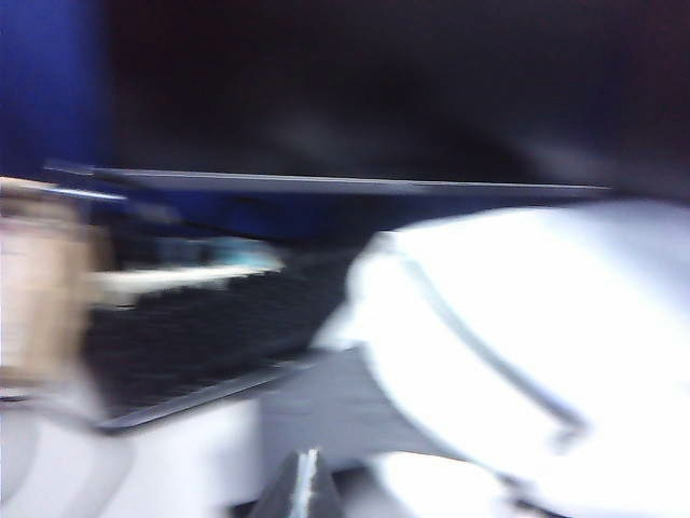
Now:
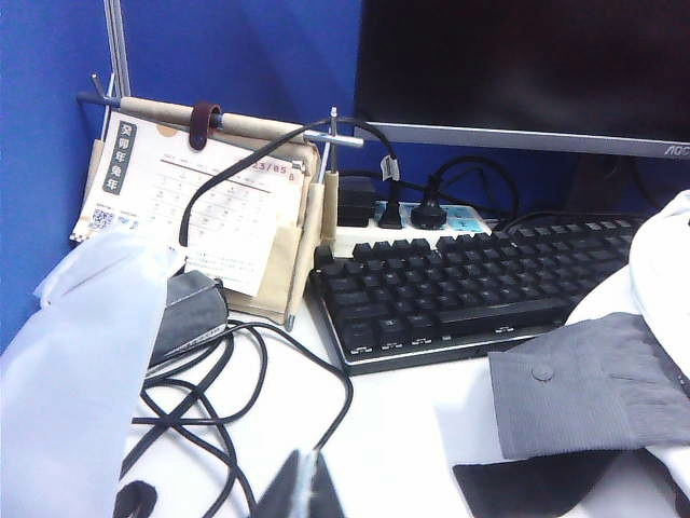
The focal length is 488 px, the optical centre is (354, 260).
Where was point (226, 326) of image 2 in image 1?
out of view
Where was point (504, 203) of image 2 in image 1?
[296, 235]
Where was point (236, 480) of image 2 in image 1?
out of view
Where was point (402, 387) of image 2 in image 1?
[184, 439]
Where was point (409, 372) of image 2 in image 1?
[192, 422]
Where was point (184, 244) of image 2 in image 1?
out of view
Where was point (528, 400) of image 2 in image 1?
[287, 435]
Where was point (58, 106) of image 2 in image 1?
out of view
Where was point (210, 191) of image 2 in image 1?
out of view
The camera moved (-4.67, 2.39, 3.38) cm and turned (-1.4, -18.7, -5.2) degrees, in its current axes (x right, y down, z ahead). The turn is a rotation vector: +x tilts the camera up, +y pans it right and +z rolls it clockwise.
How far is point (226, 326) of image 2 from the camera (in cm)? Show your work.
In image 1: out of view, so can't triangulate
Estimated depth ≈ 38.0 cm
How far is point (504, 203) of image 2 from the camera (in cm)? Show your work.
In image 1: (296, 235)
Lens distortion: small
With the camera's turn undone = (296, 235) rotated by (1.4, 18.7, 5.2) degrees = (460, 225)
Parallax in x = 460 − 504 = -44 px
Pixels from centre = 460 − 354 = 106 px
Depth = (focal length × move right − pixels from centre × move ahead) ÷ parallax = (488 × (-4.67) − 106 × 3.38) ÷ (-44) = (-2278.96 − 358.28) ÷ (-44) = -2637.24 ÷ (-44) = 59.9 cm
